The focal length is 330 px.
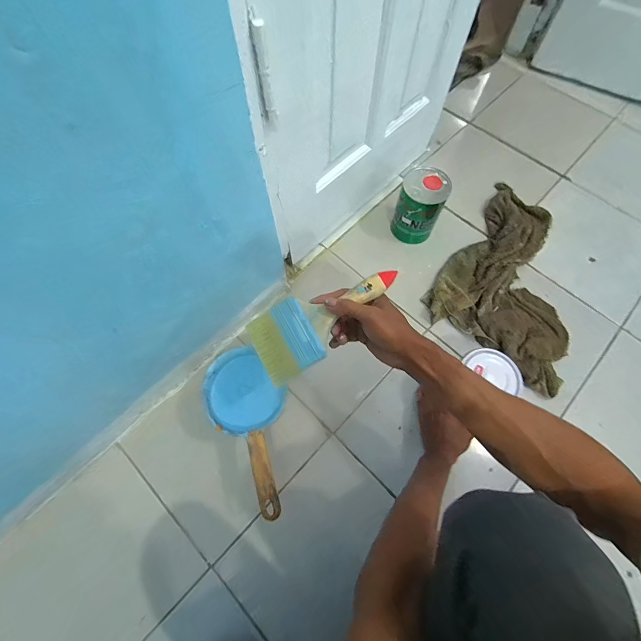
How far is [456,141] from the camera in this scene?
997 mm

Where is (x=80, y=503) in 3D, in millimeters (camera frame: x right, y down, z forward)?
(-434, 331, 591)

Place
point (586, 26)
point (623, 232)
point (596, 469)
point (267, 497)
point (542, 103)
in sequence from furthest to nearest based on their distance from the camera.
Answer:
point (542, 103)
point (586, 26)
point (623, 232)
point (267, 497)
point (596, 469)

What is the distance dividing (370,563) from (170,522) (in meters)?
0.383

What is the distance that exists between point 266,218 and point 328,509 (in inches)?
20.74

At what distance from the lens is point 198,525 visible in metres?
0.573

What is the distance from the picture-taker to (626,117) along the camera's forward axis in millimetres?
943

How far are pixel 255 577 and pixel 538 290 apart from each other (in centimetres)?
79.2

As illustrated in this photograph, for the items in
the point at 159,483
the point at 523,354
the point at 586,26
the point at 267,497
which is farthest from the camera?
the point at 586,26

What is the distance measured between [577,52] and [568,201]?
485mm

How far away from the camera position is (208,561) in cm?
54.9

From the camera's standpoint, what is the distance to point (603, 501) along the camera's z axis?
0.310m

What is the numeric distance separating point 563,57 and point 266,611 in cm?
154.1

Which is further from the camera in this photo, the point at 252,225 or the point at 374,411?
the point at 374,411

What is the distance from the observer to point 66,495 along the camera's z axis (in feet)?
1.905

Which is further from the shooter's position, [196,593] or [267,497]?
[196,593]

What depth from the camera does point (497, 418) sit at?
358 millimetres

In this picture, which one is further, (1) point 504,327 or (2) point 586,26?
(2) point 586,26

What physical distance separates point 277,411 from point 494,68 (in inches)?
49.13

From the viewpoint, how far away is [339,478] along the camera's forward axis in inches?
24.57

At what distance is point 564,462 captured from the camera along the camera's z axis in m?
0.329

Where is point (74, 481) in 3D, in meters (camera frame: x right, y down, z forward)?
(-0.449, 0.295, 0.597)

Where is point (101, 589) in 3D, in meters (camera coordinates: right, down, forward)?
(-0.375, 0.462, 0.561)
